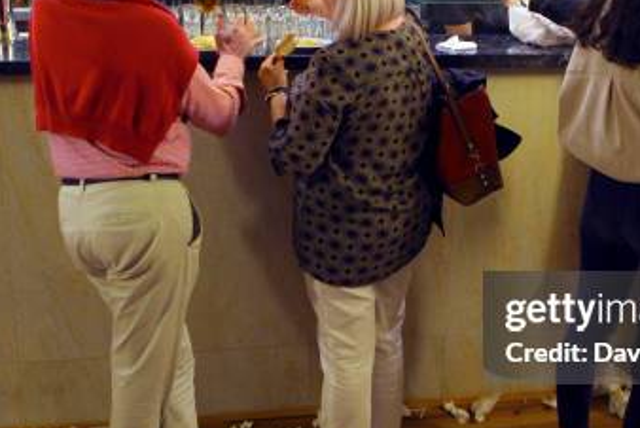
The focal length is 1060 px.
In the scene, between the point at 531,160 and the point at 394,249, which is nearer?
the point at 394,249

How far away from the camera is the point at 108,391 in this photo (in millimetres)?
3253

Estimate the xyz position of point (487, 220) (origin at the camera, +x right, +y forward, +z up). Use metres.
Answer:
(0.51, 3.23, -0.02)

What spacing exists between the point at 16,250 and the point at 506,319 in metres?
1.50

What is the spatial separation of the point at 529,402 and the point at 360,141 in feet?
4.54

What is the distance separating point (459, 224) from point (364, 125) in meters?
0.86

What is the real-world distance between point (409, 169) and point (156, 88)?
67 cm

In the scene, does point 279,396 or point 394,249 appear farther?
point 279,396

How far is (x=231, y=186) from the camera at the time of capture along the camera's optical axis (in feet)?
10.0

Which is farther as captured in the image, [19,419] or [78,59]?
[19,419]

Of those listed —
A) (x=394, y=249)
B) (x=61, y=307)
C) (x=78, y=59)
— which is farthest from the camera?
(x=61, y=307)

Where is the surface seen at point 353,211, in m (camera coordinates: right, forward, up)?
(0.08, 2.56, 0.01)

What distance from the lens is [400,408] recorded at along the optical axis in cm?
296

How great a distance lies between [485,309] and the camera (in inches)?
131

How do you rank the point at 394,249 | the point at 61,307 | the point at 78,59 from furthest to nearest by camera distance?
the point at 61,307 > the point at 394,249 > the point at 78,59

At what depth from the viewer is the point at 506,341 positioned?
3.40 m

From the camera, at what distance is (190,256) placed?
2.51 m

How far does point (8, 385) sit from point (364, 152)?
1410 mm

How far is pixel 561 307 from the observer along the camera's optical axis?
337cm

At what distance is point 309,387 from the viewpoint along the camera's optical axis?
3.35 metres

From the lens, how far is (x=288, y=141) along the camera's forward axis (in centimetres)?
247

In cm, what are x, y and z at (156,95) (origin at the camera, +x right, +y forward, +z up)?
(-34, 225, 25)

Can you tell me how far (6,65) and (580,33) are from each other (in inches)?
58.2
